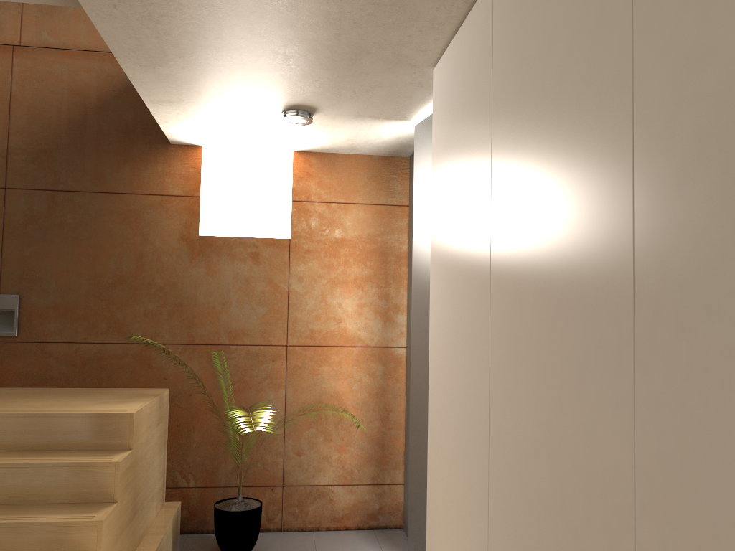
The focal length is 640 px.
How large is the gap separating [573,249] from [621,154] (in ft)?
0.84

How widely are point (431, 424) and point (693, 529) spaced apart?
1712mm

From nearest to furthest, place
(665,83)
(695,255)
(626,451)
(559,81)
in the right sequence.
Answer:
(695,255), (665,83), (626,451), (559,81)

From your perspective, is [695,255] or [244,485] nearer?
[695,255]

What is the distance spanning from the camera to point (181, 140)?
4120 millimetres

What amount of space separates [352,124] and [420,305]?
1.14 m

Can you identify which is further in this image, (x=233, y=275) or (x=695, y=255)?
(x=233, y=275)

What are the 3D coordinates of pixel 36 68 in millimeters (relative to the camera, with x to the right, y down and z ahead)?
(-2140, -1338, 4111)

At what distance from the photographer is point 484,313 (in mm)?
1998

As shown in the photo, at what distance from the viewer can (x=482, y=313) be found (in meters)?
2.02

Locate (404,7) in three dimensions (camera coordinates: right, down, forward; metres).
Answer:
(0.13, -0.96, 2.27)

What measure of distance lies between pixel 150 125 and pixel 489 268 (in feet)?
9.93

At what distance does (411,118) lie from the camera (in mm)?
3553

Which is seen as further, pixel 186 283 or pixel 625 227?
pixel 186 283

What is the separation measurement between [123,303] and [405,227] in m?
1.93

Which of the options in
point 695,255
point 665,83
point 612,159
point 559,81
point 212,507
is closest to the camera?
point 695,255

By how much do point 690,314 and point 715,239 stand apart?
0.42ft

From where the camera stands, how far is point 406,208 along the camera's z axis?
439 cm

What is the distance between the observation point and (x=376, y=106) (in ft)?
11.0

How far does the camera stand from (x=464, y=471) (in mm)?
2161

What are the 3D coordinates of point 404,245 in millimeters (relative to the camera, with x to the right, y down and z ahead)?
(254, -210, 4375)

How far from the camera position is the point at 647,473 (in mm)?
1097

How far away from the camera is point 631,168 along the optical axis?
3.86 feet
